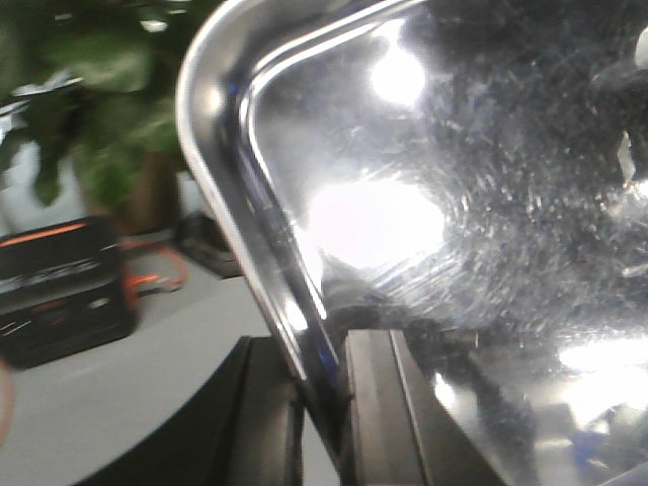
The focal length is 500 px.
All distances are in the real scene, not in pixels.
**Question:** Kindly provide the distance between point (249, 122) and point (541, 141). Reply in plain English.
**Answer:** The distance is about 0.083 m.

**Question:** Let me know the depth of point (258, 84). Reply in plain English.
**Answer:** Roughly 0.135 m.

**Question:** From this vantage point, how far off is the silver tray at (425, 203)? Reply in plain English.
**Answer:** It's roughly 0.141 m from the lens.

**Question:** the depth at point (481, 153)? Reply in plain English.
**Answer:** The depth is 0.143 m.

